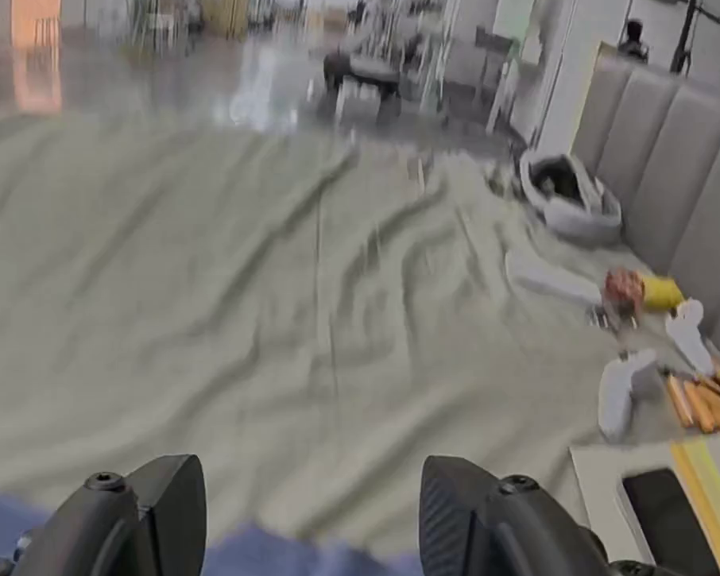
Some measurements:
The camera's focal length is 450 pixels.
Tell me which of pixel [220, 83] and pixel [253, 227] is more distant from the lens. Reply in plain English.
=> I think pixel [220, 83].
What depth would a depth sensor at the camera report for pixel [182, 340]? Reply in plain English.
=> Pixel [182, 340] sits about 396 mm away.
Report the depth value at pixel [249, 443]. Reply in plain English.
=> Close to 326 mm.
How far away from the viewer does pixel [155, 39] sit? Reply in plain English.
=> It's roughly 4650 mm from the lens.
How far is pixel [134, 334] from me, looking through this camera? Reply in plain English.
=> That's 387 mm.
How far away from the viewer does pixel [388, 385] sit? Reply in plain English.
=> 409 mm.
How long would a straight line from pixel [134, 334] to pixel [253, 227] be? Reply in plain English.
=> About 249 mm.
